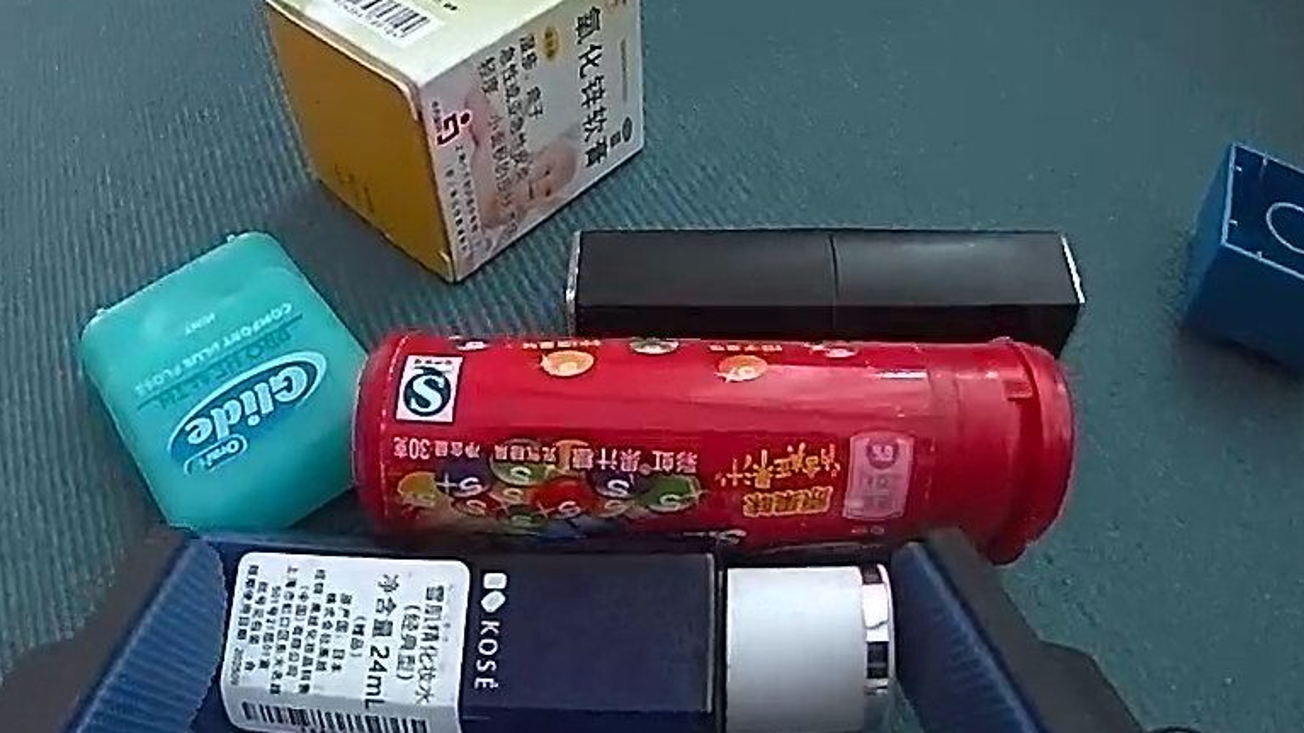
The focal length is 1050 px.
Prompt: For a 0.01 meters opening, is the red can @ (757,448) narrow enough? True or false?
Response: False

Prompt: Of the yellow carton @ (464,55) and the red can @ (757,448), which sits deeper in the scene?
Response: yellow carton

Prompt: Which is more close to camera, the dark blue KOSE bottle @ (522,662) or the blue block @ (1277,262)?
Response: dark blue KOSE bottle

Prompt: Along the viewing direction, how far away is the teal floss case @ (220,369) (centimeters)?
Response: 15.2

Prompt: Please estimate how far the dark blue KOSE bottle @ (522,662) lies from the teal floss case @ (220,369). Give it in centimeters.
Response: 6.8

